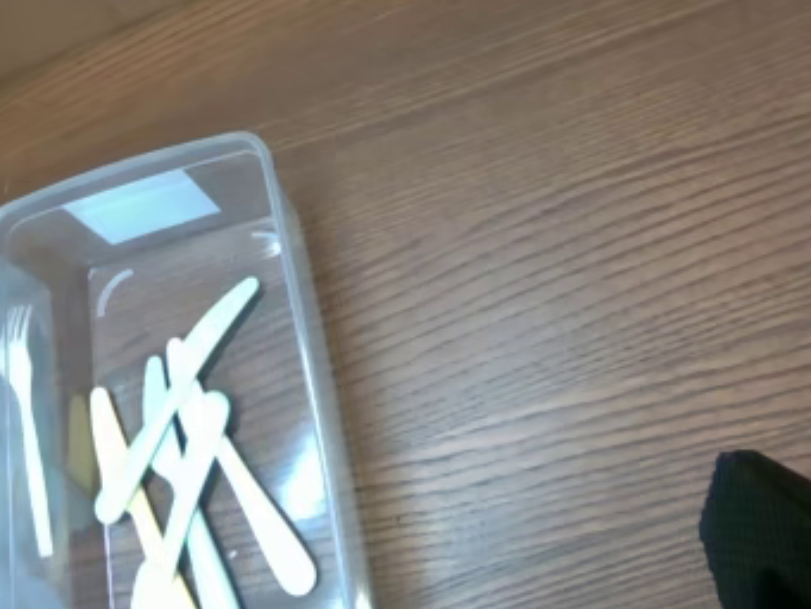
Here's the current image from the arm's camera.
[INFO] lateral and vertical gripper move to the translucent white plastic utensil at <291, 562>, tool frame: left: 2.3 cm, then down: 29.5 cm
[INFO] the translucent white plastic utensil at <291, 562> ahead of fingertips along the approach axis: 23.9 cm
